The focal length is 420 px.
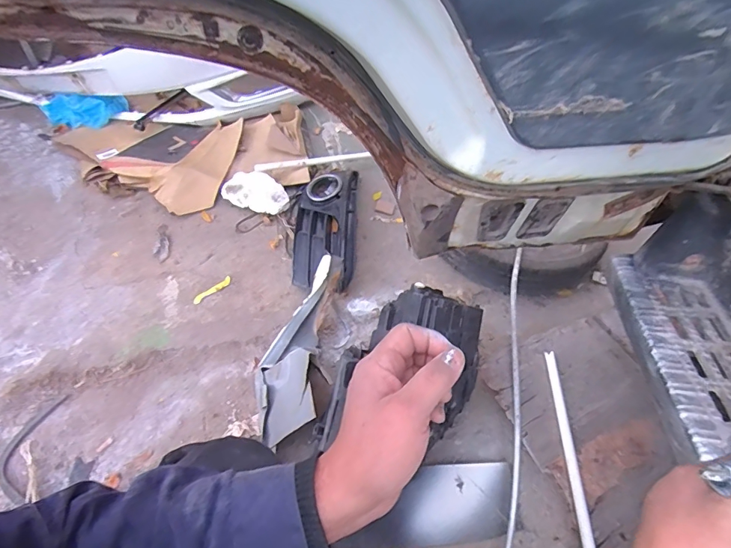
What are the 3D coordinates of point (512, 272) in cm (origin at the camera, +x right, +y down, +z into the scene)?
(36.1, -0.3, 106.0)

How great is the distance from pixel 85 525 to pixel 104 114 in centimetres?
160.1

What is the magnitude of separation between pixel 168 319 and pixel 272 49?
0.840m

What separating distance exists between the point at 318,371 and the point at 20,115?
5.182 feet

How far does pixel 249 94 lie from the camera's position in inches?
58.41

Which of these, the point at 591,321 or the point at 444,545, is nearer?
the point at 444,545

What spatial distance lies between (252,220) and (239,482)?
1.037 metres

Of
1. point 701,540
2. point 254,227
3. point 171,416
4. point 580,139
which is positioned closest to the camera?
point 701,540

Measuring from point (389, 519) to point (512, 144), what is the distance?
73.1 centimetres

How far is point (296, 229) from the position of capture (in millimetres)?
1217

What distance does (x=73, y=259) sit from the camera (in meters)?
1.169

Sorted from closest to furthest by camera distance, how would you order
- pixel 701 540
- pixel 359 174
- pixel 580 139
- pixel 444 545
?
pixel 701 540
pixel 580 139
pixel 444 545
pixel 359 174

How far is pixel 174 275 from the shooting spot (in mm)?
1143

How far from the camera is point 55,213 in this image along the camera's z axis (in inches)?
49.76

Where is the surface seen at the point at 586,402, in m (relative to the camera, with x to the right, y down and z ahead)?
(0.478, 0.279, 0.943)

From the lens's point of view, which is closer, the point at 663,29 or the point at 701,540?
the point at 701,540

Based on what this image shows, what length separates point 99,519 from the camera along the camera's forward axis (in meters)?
0.295

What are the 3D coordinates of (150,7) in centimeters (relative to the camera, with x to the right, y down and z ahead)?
(-18.1, -22.3, 34.9)

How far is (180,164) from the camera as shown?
1.308 metres

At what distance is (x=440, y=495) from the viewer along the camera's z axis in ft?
2.770

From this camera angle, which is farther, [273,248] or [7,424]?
[273,248]

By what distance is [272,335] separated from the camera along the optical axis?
106.2 centimetres

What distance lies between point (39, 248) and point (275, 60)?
1103mm
